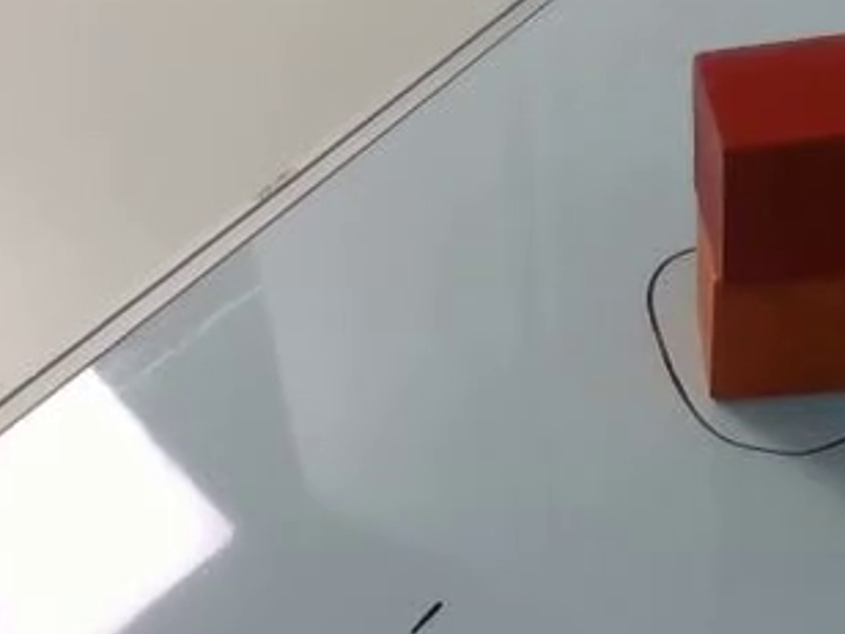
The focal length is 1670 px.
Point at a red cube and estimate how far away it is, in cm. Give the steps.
Location: (794, 116)
Edge pixels: (786, 43), (808, 275)
Span in the image = √((808 - 786)² + (275 - 43)²) = 233 px
Physical span ≈ 6.6 cm
Depth = focal length · physical span / span in the image = 1670 · 6.6 / 233 = 47.3 cm
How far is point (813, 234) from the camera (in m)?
0.482
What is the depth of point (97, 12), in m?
0.727
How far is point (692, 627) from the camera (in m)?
0.479
